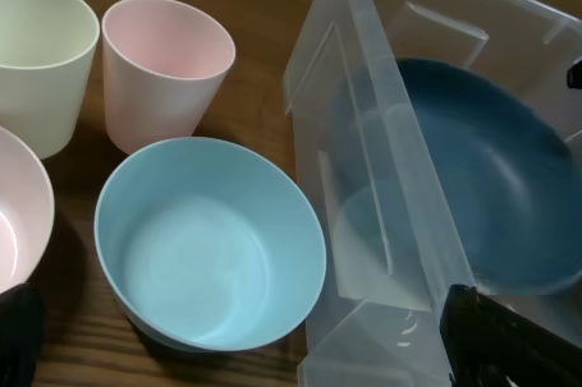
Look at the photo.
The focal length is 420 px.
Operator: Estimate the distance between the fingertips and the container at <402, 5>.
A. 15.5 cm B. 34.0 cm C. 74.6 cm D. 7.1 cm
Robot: B
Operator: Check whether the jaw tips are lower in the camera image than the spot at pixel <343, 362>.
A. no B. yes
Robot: A
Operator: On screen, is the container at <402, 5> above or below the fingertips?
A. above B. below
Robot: A
